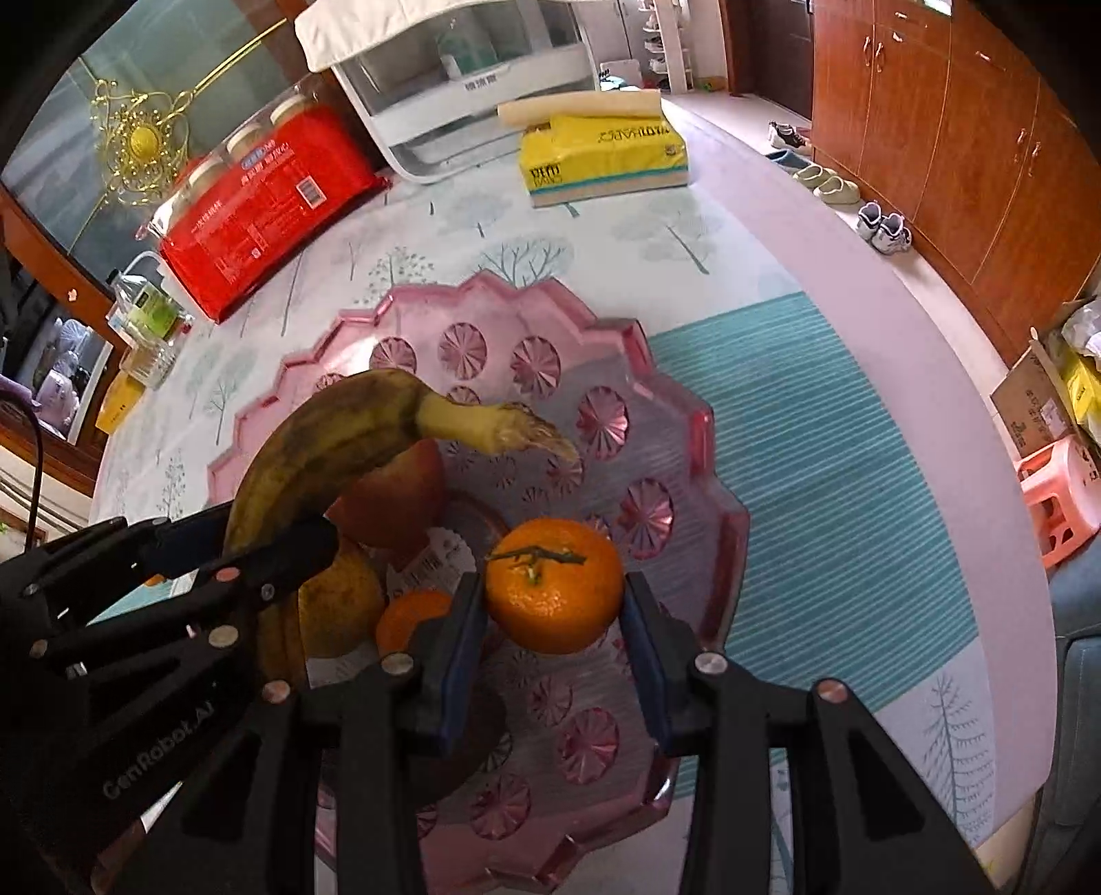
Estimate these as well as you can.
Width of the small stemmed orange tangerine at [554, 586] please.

3.7 centimeters

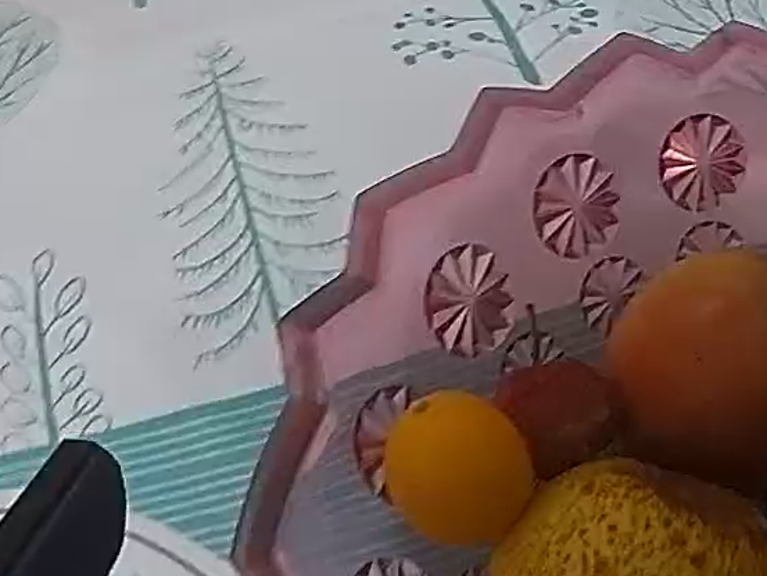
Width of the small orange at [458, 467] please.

3.5 centimeters

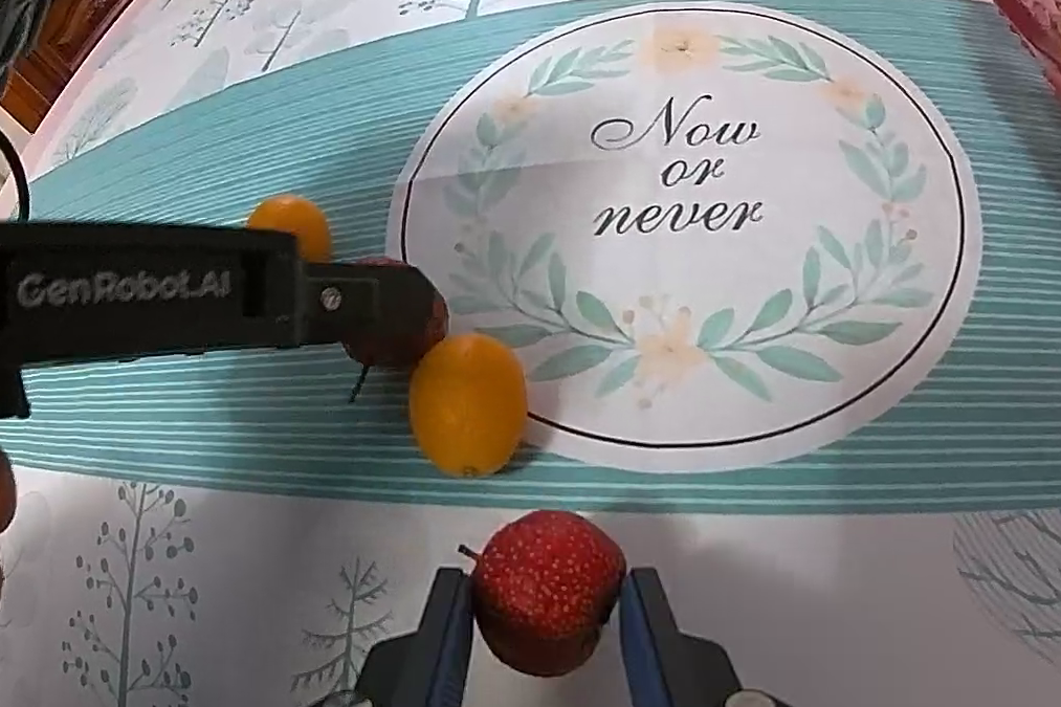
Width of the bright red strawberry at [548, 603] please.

2.8 centimeters

